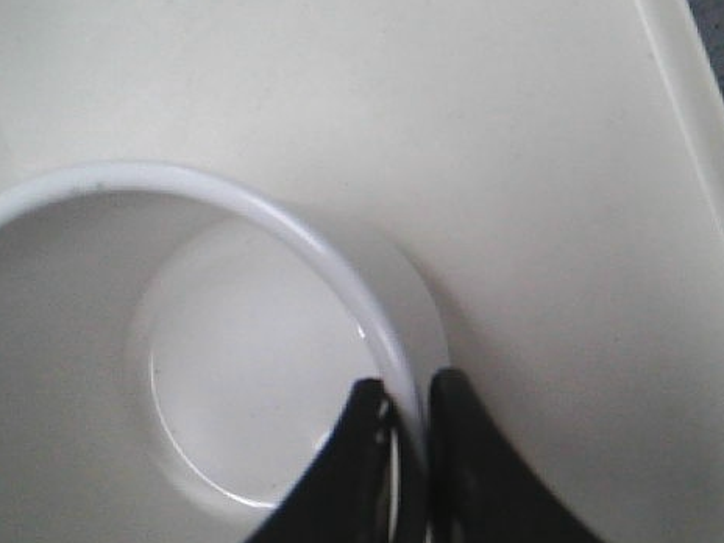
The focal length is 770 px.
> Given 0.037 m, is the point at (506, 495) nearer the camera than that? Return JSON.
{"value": false}
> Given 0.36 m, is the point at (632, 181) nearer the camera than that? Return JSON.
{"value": true}
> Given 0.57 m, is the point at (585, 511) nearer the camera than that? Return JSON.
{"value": true}
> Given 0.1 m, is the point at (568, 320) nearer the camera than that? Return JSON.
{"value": false}
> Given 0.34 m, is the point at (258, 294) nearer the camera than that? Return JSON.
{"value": true}
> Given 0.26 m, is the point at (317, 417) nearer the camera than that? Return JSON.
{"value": true}
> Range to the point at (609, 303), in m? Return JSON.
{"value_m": 0.229}
